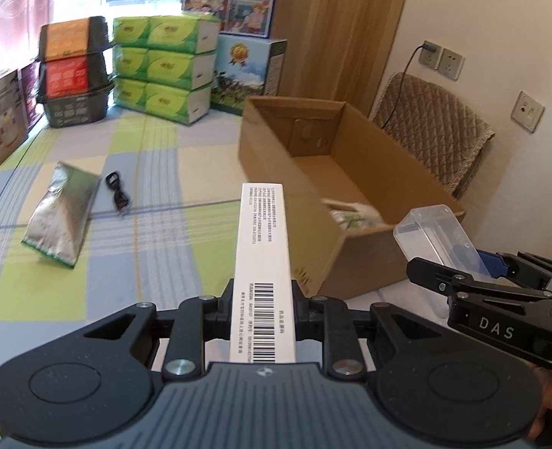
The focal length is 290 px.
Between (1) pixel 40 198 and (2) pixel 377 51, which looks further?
(2) pixel 377 51

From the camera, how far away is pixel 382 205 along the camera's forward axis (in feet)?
1.586

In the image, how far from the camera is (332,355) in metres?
0.067

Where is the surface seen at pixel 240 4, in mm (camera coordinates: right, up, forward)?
(-79, 513, 518)

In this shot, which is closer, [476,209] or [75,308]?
[75,308]

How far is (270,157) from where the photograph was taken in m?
0.380

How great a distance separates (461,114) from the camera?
64.4 centimetres

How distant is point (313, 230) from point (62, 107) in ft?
2.044

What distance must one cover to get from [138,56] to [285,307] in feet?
2.204

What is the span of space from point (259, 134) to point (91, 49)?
1.452 feet

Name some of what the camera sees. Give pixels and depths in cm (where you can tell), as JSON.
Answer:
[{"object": "open cardboard box", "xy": [347, 187], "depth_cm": 54.4}, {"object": "silver foil pouch", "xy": [62, 217], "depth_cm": 30.4}, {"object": "black cable", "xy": [117, 195]}, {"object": "white medicine box", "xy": [264, 263], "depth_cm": 12.4}]

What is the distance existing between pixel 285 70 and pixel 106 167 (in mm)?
603

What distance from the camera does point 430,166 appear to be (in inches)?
30.19

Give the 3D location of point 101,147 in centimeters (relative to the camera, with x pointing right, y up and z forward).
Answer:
(-35.7, 15.6, 49.2)

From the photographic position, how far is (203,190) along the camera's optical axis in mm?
459

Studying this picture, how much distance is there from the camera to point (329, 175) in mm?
558

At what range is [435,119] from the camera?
72.8 centimetres
